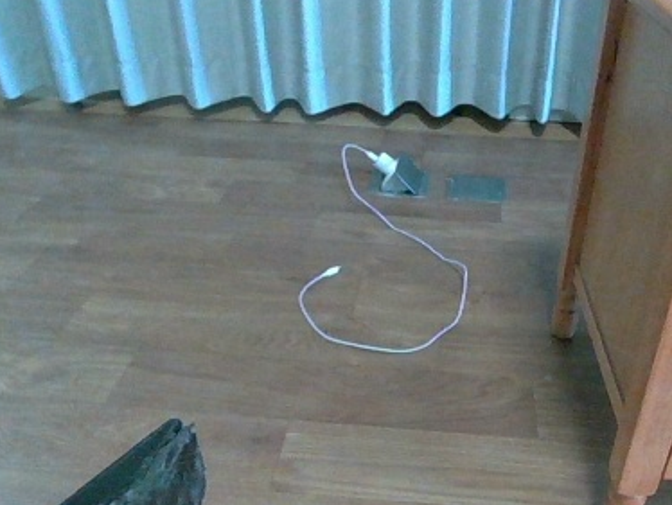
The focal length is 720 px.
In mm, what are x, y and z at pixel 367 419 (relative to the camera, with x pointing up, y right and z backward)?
(-208, 40, -880)

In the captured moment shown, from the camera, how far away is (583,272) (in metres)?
0.897

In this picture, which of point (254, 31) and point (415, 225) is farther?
point (254, 31)

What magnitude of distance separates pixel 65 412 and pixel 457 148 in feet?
3.451

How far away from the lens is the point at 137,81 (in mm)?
1815

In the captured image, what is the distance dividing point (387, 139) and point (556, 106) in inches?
16.63

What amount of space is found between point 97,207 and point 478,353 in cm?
79.4

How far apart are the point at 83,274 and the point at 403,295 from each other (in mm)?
513

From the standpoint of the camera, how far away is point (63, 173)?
154.1cm

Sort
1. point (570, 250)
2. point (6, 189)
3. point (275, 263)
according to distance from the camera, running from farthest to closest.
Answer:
point (6, 189), point (275, 263), point (570, 250)

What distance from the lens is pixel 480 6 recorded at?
163.0 centimetres

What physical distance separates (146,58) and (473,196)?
88.3cm

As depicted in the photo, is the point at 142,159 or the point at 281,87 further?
the point at 281,87

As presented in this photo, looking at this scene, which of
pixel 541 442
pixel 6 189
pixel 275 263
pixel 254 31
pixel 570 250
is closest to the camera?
pixel 541 442

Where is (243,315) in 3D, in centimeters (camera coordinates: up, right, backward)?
(-9.5, -13.5, -108.2)

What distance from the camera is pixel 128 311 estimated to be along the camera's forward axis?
1.095 m

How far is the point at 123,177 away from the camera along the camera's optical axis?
4.993 feet

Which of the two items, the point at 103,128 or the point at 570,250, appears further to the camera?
the point at 103,128

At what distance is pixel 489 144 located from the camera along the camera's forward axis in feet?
5.480

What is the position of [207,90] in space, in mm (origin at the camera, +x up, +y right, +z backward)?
(388, -305, -1812)

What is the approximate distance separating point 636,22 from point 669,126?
166 millimetres

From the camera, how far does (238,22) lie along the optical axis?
1.718 meters

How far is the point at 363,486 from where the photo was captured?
78.3 cm
